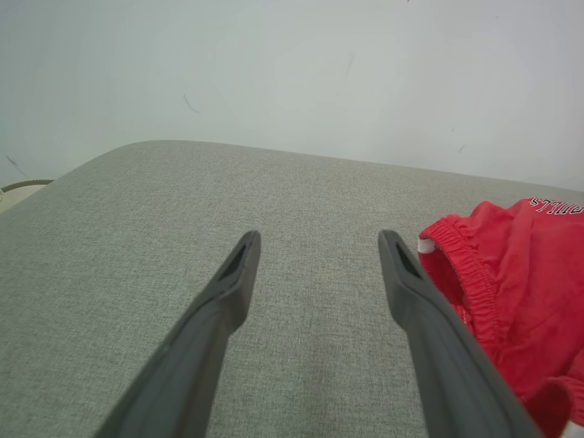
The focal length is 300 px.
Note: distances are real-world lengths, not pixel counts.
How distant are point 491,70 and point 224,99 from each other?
19.65 inches

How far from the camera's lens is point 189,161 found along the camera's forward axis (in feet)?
1.251

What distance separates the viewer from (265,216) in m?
0.274

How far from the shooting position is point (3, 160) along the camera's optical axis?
2.204 ft

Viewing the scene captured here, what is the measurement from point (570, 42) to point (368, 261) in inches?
23.80

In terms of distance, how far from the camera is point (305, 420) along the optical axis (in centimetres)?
14.4

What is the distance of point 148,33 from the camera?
0.531 m

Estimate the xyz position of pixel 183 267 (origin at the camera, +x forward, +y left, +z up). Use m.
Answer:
(0.219, 0.079, -0.036)

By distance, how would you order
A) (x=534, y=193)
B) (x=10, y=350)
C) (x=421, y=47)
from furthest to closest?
1. (x=421, y=47)
2. (x=534, y=193)
3. (x=10, y=350)

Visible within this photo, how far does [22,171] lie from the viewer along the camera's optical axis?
0.682 metres

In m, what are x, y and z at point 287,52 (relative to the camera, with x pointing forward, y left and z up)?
(0.530, 0.008, 0.296)

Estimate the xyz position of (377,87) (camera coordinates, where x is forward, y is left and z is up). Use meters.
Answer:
(0.543, -0.159, 0.247)

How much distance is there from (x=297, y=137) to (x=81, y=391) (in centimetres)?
53.0

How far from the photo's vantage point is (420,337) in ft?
0.221

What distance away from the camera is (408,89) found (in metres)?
0.539

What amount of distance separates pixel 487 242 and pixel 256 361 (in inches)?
6.73

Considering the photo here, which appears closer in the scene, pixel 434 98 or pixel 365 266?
pixel 365 266

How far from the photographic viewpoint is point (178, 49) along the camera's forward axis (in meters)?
0.541

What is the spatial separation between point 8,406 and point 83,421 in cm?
4.2

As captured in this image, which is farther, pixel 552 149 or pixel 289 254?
pixel 552 149

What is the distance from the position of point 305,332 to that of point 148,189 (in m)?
0.227

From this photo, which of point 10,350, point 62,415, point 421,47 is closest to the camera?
point 62,415

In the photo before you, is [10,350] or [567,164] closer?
[10,350]
